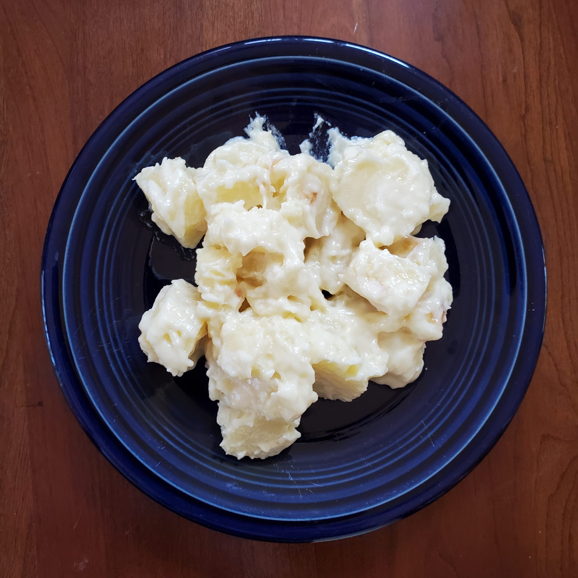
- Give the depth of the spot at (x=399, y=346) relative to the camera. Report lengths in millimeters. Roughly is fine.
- It's about 240 mm away.
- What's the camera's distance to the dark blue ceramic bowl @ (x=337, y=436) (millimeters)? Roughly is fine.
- The dark blue ceramic bowl @ (x=337, y=436) sits about 250 mm away.
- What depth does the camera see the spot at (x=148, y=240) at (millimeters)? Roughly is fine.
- Its depth is about 248 mm.
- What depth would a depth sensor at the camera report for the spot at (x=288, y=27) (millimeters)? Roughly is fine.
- 261 mm.
